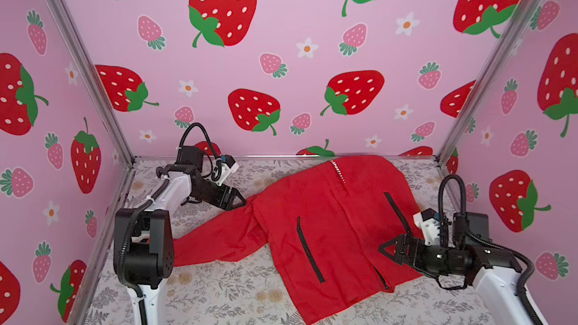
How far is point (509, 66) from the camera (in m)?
0.948
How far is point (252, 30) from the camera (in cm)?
91.1
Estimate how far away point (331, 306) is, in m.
0.867
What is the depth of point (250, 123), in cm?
115.4
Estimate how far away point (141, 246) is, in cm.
58.0
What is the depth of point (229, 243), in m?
0.959
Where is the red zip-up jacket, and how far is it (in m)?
(324, 226), 0.964 m
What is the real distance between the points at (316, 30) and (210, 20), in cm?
29.0
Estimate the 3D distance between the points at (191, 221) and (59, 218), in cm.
36.0
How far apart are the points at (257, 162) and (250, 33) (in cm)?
45.4
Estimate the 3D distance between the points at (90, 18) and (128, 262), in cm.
68.9
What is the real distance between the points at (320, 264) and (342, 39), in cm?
64.8
